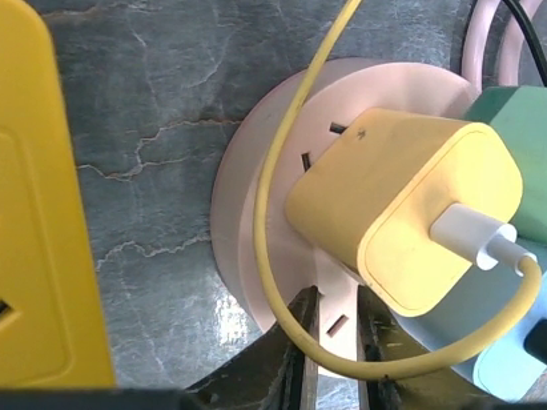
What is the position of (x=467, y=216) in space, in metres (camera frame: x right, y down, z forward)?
(0.039, 0.002, 0.100)

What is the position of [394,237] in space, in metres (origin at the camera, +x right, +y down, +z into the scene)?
(0.025, 0.007, 0.104)

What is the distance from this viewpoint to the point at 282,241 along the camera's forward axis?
142 mm

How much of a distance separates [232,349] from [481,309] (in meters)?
0.088

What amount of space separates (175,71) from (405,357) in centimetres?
10.2

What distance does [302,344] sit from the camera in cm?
10.0

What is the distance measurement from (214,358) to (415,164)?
4.20 inches

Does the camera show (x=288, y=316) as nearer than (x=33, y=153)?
No

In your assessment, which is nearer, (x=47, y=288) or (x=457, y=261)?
(x=47, y=288)

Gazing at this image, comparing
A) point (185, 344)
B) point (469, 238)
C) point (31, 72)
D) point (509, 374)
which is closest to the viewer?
point (31, 72)

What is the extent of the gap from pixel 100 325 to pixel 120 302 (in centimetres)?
9.7

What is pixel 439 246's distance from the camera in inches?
4.25

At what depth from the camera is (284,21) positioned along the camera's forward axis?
0.158 meters

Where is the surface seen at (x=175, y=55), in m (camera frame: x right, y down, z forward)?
(-0.026, -0.041, 0.150)

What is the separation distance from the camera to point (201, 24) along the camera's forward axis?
15.1 centimetres

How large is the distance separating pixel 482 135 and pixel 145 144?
0.303ft

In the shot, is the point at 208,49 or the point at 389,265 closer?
the point at 389,265

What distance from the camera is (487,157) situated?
107mm

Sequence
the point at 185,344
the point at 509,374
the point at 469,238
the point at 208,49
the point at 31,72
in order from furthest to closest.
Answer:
the point at 185,344
the point at 208,49
the point at 509,374
the point at 469,238
the point at 31,72

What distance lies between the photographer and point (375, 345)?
0.326ft

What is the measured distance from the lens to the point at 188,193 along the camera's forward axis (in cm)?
16.1

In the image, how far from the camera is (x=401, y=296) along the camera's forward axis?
10.8 cm

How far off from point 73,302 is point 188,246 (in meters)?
0.098
